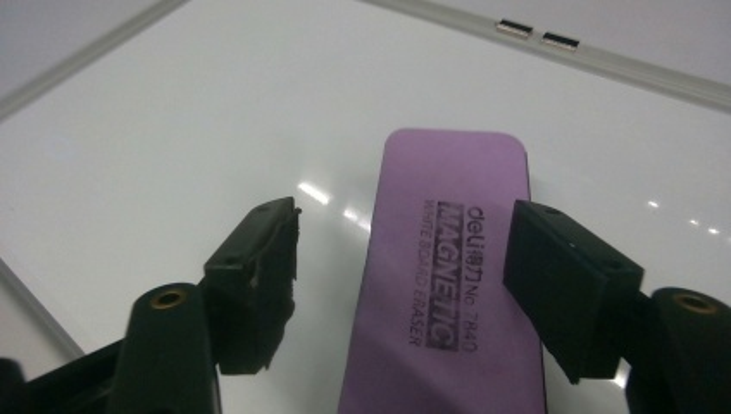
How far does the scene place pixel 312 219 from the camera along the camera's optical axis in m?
0.16

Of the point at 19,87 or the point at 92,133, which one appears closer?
the point at 92,133

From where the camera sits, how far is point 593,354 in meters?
0.07

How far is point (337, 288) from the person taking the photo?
0.466 feet

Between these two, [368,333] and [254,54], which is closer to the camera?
[368,333]

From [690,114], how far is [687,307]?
15.7 cm

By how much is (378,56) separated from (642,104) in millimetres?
133

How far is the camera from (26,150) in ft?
0.65

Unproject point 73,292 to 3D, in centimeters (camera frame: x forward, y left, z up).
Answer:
(15.1, 11.8, -3.4)

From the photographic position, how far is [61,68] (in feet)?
0.79

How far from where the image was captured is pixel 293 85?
0.672ft

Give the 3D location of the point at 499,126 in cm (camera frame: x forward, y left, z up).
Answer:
(17.6, -6.4, 3.8)

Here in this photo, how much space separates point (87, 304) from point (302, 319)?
88 millimetres

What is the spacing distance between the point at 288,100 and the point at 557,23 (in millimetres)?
166

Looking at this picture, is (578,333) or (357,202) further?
(357,202)

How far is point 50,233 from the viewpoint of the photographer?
0.551ft

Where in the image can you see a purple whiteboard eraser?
(440, 285)

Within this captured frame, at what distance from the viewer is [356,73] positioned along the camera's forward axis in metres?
0.20
